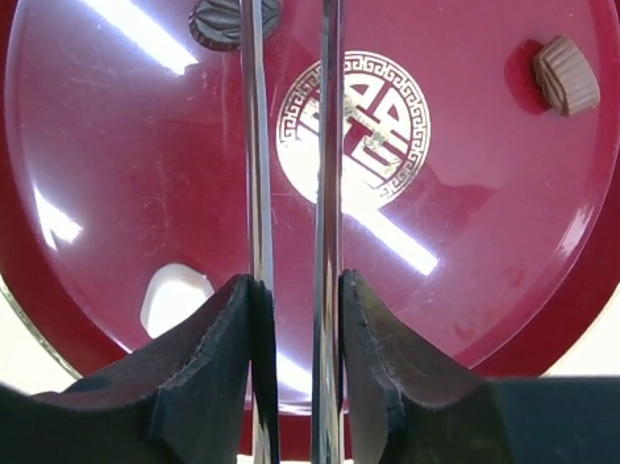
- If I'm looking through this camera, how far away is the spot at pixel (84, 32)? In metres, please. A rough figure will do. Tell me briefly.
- Relative to the camera, the spot at pixel (84, 32) sits at a depth of 0.19 m.
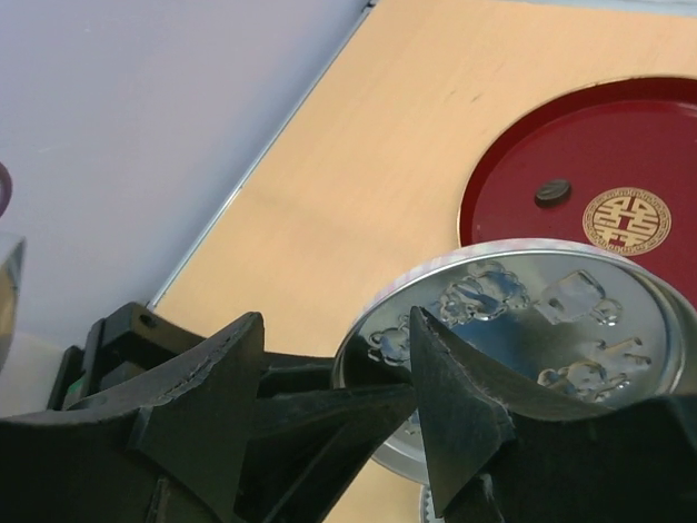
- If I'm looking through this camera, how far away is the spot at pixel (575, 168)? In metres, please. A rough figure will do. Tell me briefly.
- Relative to the camera, the spot at pixel (575, 168) sits at a depth of 0.44 m.
